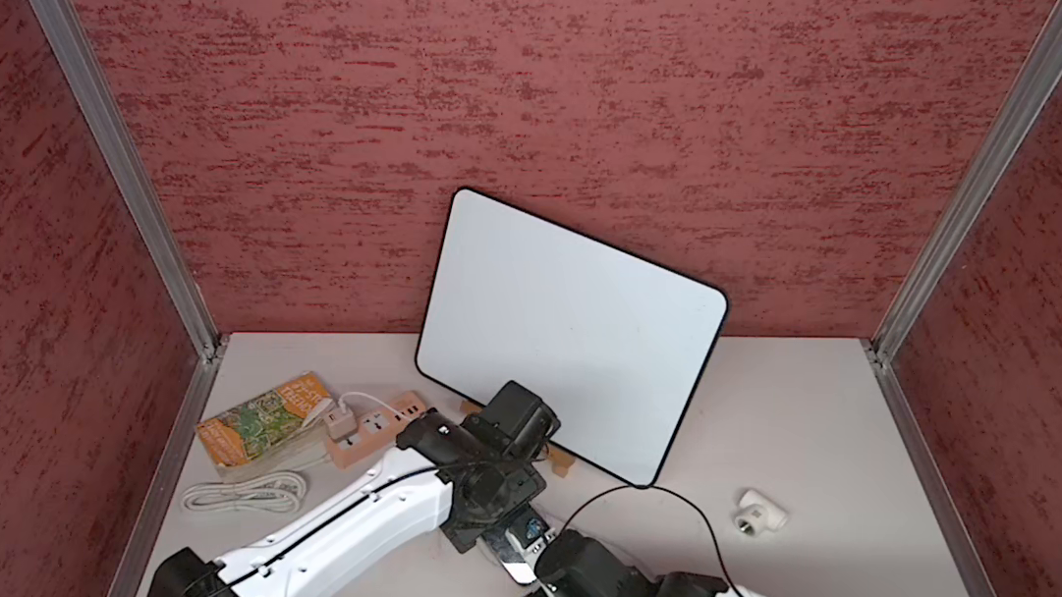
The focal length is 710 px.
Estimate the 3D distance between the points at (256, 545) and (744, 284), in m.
0.93
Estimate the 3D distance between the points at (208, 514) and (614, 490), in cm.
60.3
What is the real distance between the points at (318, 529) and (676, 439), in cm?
56.4
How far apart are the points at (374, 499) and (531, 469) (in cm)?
28.2
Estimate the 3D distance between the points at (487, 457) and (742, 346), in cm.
79.5
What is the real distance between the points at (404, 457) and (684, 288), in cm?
46.3
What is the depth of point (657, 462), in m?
0.95
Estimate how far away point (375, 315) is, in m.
1.24
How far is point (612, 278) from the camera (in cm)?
89.7
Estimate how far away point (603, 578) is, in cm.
61.7
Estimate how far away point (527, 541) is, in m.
0.72
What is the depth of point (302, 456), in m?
1.07
